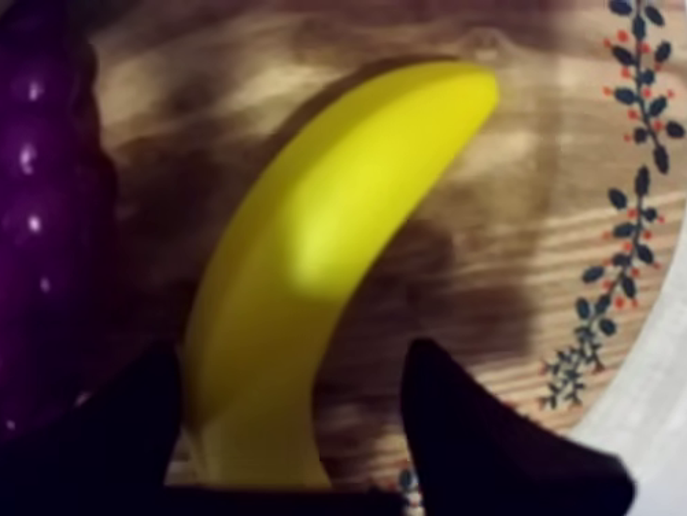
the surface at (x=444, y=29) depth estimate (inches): 4.9
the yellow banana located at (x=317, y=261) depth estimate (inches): 4.4
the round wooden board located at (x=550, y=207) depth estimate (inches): 5.5
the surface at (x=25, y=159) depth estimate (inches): 3.7
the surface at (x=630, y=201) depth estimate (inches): 5.5
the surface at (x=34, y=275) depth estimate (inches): 3.8
